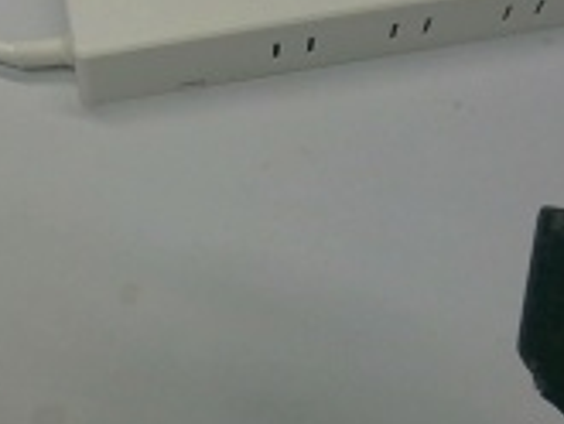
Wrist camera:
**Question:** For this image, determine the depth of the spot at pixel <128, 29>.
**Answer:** ~25.0 centimetres

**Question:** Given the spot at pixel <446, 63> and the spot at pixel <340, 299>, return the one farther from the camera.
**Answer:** The spot at pixel <446, 63>

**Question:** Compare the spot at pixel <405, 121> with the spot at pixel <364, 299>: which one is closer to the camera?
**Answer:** The spot at pixel <364, 299>

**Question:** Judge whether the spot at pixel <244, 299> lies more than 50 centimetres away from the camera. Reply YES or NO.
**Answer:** NO

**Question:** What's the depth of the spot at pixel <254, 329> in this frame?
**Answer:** ~21.7 centimetres

